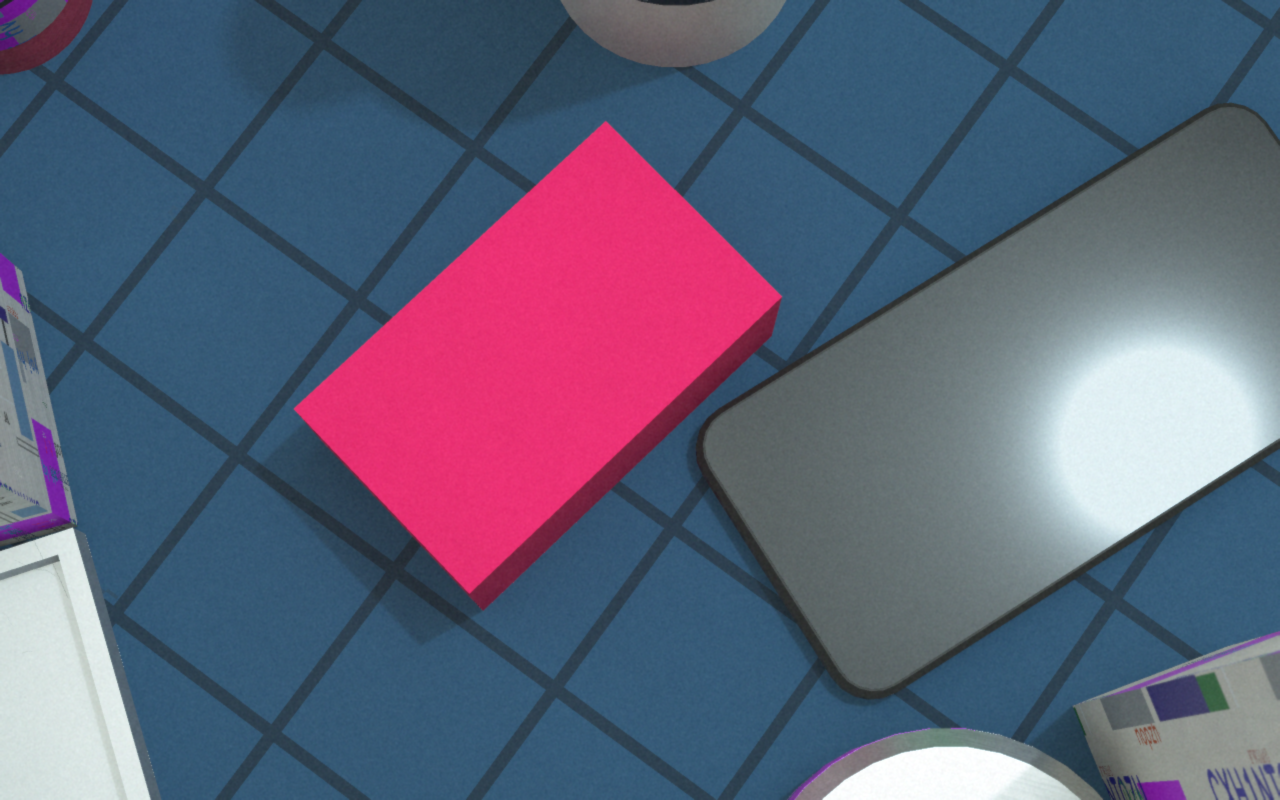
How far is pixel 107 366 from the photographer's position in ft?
1.644

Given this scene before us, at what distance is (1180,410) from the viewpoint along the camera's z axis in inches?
19.29

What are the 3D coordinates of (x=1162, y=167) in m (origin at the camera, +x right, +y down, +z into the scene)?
(0.120, -0.054, 0.501)

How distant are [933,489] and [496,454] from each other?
0.101 metres

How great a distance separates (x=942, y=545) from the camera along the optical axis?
1.589 feet

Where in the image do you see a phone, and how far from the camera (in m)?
(1018, 409), 0.490 m

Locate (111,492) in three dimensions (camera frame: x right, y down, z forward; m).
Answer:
(-0.120, 0.021, 0.495)

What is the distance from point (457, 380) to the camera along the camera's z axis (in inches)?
18.13

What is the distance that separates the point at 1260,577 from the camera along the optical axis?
19.34 inches

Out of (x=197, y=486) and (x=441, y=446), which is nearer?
(x=441, y=446)

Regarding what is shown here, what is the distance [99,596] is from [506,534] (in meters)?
0.100

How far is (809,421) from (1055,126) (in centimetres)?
9.4

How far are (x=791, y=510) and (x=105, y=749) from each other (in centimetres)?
16.1

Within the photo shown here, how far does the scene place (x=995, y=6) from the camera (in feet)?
1.696

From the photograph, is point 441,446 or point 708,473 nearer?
point 441,446

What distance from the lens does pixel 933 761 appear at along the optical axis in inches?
17.68

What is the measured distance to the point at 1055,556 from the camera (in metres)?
0.484
